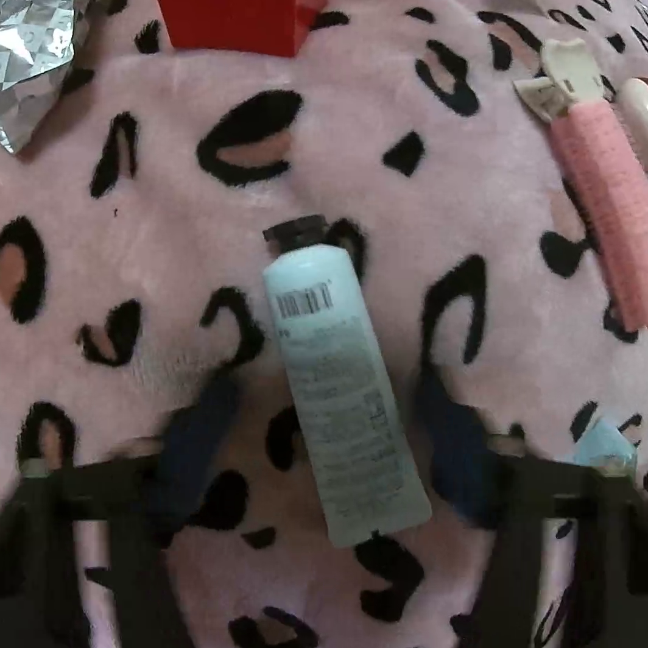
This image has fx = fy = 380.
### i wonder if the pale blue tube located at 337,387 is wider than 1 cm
Yep.

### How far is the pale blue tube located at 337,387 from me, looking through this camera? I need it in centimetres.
9.5 cm.

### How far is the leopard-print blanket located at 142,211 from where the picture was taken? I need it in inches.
4.0 in.

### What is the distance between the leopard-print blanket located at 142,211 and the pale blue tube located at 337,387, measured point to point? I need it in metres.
0.076 m.

